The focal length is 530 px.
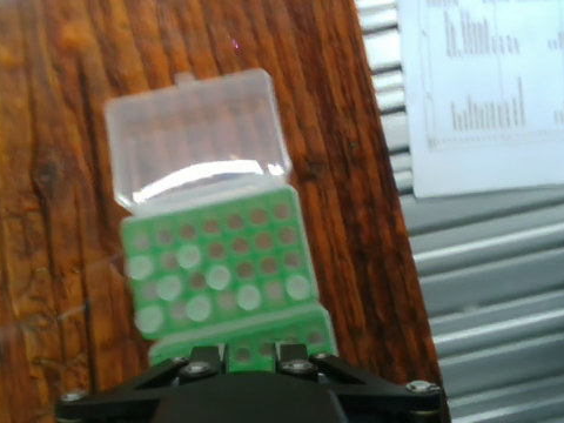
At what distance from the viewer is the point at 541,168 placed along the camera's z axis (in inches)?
19.80

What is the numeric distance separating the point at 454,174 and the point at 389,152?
6.2 centimetres

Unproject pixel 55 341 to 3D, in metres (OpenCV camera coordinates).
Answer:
(-0.209, 0.120, 0.484)

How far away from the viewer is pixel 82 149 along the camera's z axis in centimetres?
48.7

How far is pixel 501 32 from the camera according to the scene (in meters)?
0.51

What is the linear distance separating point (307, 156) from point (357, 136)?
51mm

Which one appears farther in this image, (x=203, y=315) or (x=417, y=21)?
(x=417, y=21)

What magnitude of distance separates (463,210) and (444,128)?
0.08m

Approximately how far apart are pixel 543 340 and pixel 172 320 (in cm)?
35.3

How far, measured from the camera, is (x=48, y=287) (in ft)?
1.59

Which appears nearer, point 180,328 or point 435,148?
point 180,328

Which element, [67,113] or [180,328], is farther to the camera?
[67,113]

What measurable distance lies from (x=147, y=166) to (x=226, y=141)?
76mm

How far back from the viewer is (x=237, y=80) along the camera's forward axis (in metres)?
0.40

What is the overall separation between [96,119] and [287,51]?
0.19m

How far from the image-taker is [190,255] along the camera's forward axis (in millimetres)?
351

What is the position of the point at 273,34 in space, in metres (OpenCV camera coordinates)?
(-0.008, -0.166, 0.497)

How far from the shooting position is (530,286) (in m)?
0.50

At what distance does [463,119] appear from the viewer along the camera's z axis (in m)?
0.50

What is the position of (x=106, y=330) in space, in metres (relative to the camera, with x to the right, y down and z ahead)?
(-0.162, 0.110, 0.486)

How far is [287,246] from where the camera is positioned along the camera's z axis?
0.36m
